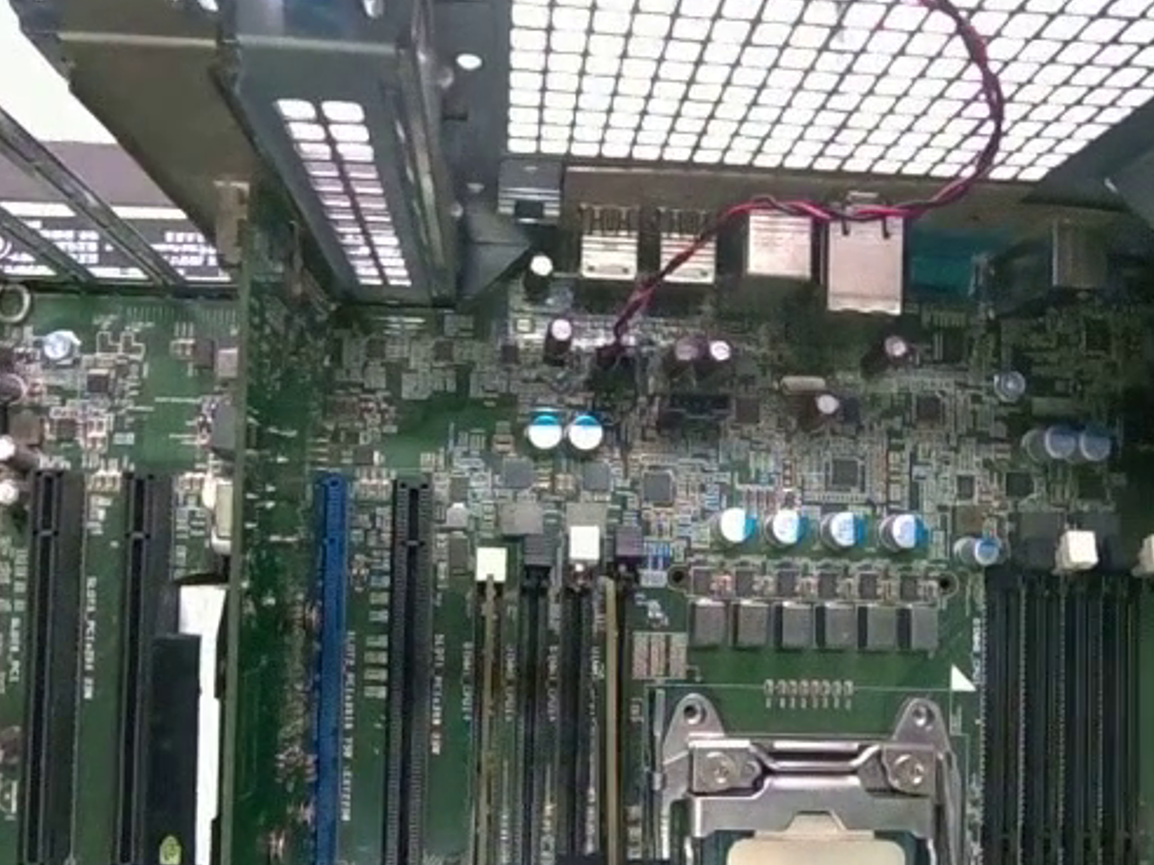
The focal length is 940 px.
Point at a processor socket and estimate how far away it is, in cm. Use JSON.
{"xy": [816, 837], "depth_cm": 21.7}
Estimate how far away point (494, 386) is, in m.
0.223
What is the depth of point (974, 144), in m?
0.178
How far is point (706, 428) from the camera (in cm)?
22.6
